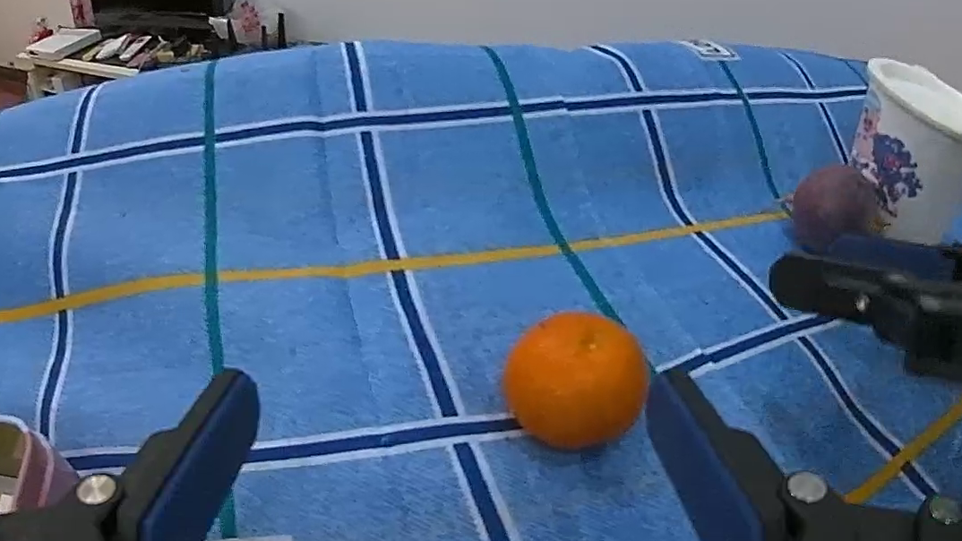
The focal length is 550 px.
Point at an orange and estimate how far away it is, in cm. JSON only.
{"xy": [577, 373], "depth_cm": 15.6}
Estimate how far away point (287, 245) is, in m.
0.227
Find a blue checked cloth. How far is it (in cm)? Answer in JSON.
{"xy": [143, 263], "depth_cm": 20.9}
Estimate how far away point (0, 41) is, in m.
2.489
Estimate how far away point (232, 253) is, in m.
0.219
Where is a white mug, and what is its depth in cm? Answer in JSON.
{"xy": [910, 170], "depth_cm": 21.0}
